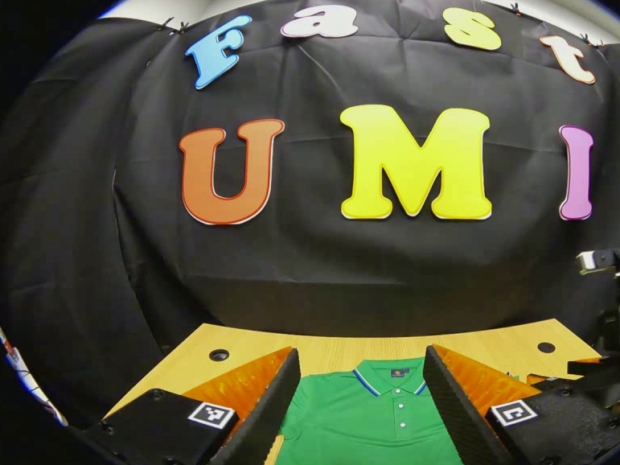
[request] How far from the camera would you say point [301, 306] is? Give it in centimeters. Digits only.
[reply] 59.0
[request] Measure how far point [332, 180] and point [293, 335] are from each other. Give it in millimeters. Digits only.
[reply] 438
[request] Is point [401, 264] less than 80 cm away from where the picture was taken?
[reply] Yes
